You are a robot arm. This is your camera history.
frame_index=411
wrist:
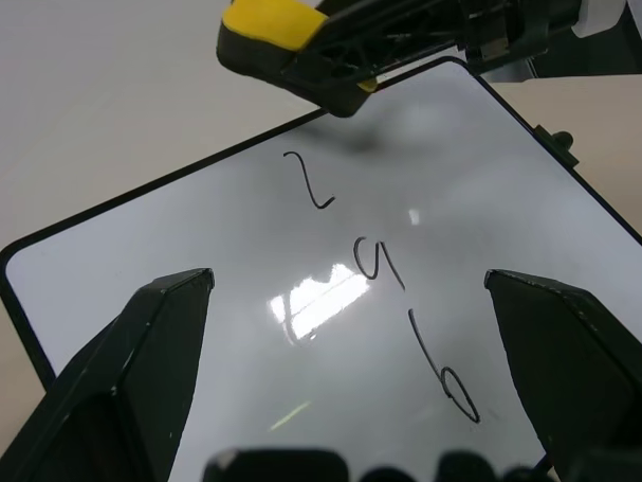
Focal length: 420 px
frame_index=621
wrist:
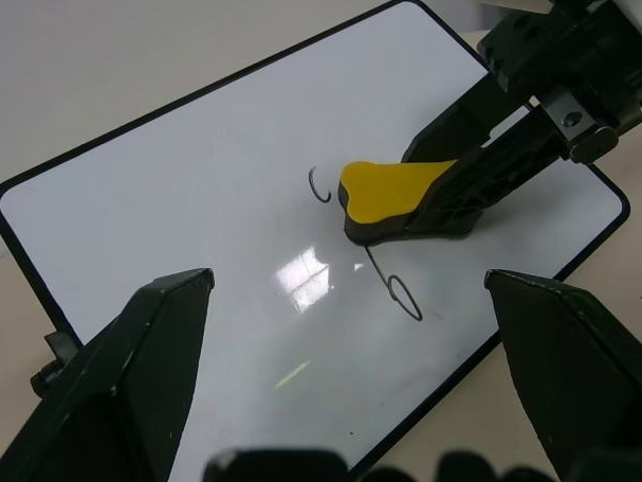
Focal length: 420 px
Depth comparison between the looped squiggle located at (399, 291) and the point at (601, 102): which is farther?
The looped squiggle located at (399, 291).

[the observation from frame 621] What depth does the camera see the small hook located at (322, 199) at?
Approx. 0.231m.

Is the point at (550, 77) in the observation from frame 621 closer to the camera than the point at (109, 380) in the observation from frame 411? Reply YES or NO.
NO.

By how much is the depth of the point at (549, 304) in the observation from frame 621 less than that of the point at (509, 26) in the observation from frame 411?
0.067m.

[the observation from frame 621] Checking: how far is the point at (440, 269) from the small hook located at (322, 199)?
Approx. 0.072m.

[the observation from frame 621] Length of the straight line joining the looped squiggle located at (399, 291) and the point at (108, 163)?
Approx. 0.169m.

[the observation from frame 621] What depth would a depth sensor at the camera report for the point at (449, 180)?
Approx. 0.181m.

